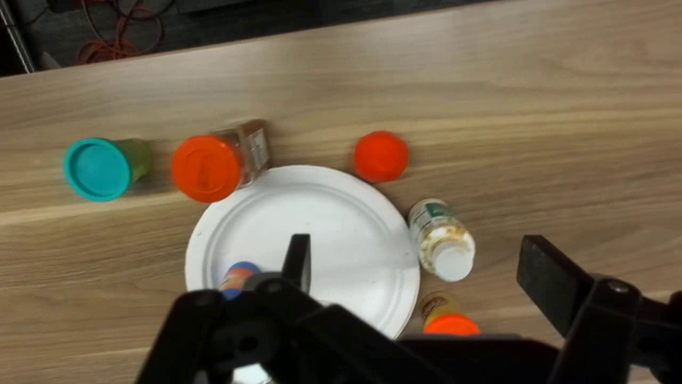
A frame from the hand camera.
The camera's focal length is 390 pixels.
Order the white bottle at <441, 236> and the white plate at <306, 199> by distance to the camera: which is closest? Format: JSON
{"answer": "white bottle"}
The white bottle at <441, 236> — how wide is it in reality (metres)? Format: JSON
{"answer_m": 0.04}
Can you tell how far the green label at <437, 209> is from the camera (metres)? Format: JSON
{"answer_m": 0.33}
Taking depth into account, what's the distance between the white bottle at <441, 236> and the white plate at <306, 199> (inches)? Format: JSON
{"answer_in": 5}
